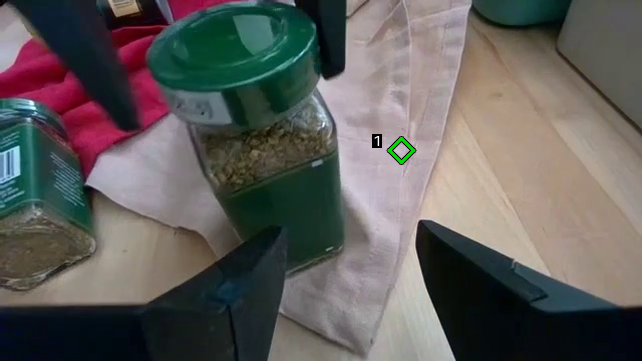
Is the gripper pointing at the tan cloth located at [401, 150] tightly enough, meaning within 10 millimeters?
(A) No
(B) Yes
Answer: A
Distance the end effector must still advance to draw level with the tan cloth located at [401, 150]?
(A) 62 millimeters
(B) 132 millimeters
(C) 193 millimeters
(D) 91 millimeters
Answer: D
